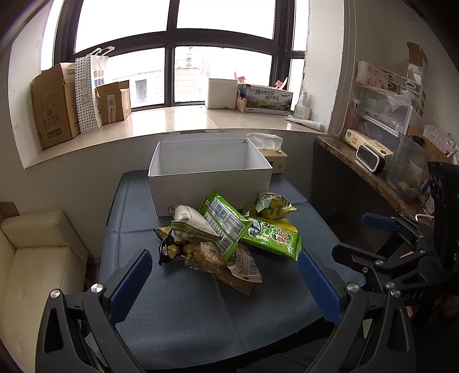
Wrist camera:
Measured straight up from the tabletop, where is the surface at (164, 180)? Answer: Roughly 4.3 inches.
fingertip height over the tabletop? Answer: Roughly 8.2 inches.
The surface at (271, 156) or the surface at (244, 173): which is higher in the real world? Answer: The surface at (244, 173).
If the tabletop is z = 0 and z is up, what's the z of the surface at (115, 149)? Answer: Roughly 3.7 inches.
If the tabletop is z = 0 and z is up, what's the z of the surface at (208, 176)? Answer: Roughly 4.3 inches.
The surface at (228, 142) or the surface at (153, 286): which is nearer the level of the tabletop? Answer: The surface at (153, 286).
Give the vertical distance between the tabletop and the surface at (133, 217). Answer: Roughly 0.0 inches.
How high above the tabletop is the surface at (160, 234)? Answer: Roughly 0.8 inches.
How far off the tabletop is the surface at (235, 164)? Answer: Roughly 1.2 inches.
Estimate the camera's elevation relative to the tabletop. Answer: Roughly 12.5 inches.
